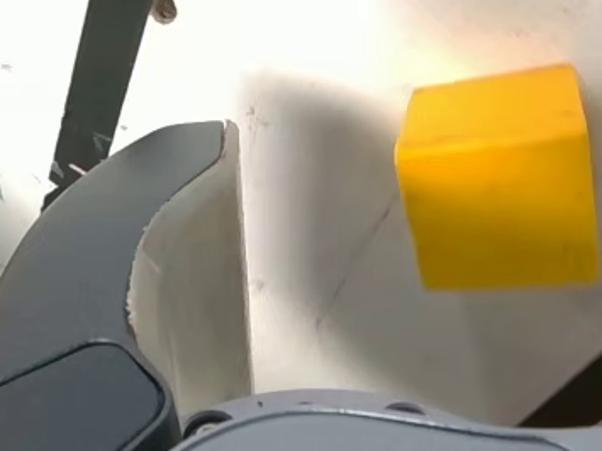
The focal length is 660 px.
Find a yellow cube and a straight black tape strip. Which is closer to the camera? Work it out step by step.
Yellow cube: pixel (501, 177), depth ≈ 14.5 cm
Straight black tape strip: pixel (102, 56), depth ≈ 21.3 cm
Depths: 14.5 < 21.3
Closer to the camera: yellow cube
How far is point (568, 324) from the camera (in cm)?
20.3
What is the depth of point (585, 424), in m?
0.221
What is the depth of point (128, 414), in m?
0.067
